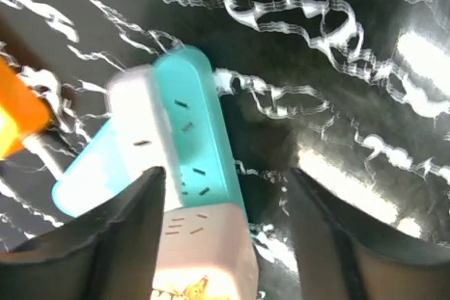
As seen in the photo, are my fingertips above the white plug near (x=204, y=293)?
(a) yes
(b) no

(a)

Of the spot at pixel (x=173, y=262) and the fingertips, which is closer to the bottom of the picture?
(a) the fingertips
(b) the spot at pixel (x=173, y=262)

(b)

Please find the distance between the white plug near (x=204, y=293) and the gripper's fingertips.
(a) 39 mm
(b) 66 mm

(b)

